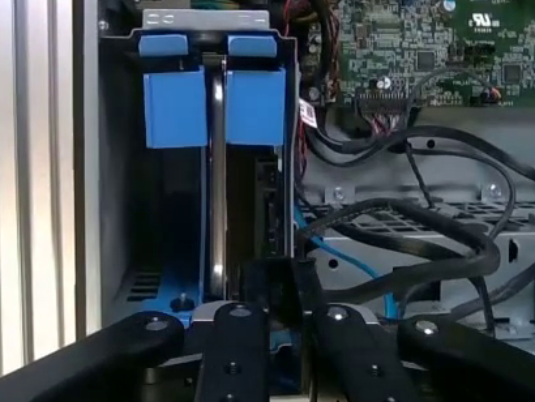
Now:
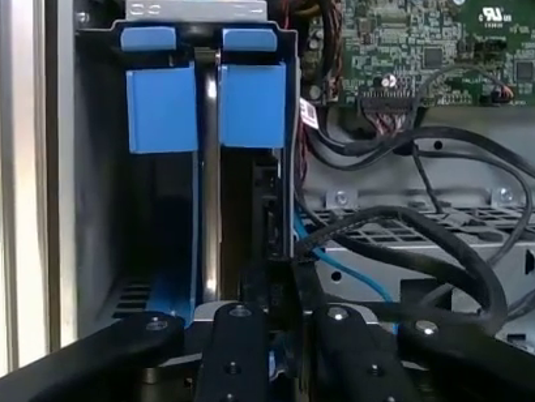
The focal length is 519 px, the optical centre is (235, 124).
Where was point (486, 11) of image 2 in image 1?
[475, 16]
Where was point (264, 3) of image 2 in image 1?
[266, 13]
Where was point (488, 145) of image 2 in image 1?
[478, 143]
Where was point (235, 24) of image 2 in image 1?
[240, 31]
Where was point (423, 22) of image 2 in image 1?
[416, 27]
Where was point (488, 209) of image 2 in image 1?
[478, 204]
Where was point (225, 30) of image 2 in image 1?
[230, 37]
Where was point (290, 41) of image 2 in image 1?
[289, 47]
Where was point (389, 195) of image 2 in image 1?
[384, 191]
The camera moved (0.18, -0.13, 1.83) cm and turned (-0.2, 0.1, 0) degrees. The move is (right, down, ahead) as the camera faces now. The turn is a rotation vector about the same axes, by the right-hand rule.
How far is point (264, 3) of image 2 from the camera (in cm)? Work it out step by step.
Same point in image 1: (266, 13)
Lens distortion: small
With the camera's turn undone = (266, 13) rotated by (0.2, -0.1, 0) degrees = (265, 11)
Disparity in y = 11 − 3 = 8 px, too small to triangulate
Estimated depth ≈ 16.4 cm
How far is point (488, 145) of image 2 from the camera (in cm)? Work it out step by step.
Same point in image 1: (478, 143)
Lens distortion: small
With the camera's turn undone = (478, 143) rotated by (0.2, -0.1, 0) degrees = (477, 141)
Disparity in x = 477 − 488 = -11 px
Pixels from centre = 477 − 235 = 242 px
Depth = (focal length × move right − pixels from centre × move ahead) / disparity = (519 × 0.18 − 242 × 1.83) / (-11) = (93.42 − 442.86) / (-11) = -349.44 / (-11) = 31.8 cm
